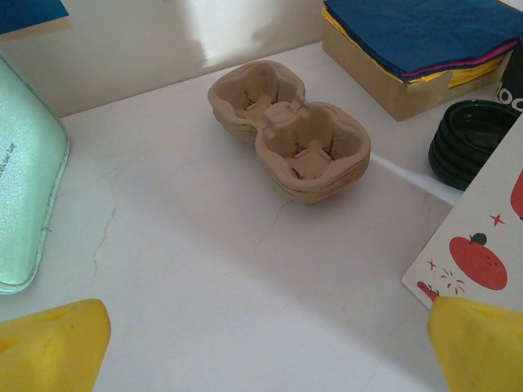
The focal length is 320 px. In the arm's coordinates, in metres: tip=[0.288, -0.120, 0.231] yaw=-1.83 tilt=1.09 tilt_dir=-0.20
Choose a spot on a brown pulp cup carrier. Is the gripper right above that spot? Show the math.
Brown pulp cup carrier: pixel (313, 149)
Spot straight below the gripper: (297, 390)
Offset right in the picture ≈ 0.036 m
Offset up in the picture ≈ 0.238 m
Picture right, in the arm's axes = (cos(yaw), sin(yaw)) = (cos(-1.83), sin(-1.83)) = (-0.256, -0.967)
Picture up, in the arm's axes = (-sin(yaw), cos(yaw)) = (0.967, -0.256)
Move = offset right * picture right + offset up * picture up = 0.036 * (-0.256, -0.967) + 0.238 * (0.967, -0.256) = (0.221, -0.096) m
New position = tip + move = (0.288, -0.120) + (0.221, -0.096) = (0.509, -0.216) m
Length of the move = sqrt(0.221^2 + (-0.096)^2) = 0.241 m
Lined up (within 0.02 m)? 0.241 >= 0.02, so no
